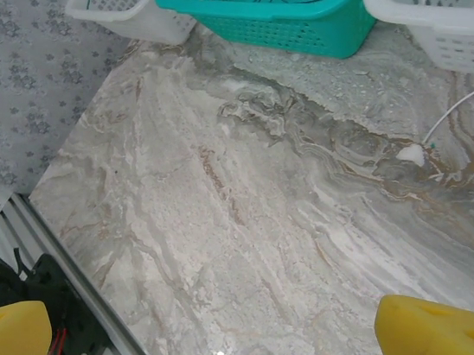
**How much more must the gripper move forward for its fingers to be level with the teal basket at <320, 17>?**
Roughly 240 millimetres.

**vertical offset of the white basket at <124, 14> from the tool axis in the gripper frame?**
Up: 89 millimetres.

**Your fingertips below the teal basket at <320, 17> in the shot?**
Yes.

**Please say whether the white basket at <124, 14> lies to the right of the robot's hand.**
No.

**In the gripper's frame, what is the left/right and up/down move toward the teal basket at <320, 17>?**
Right: 92 millimetres and up: 81 millimetres.

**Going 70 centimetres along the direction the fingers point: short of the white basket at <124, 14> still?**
No.

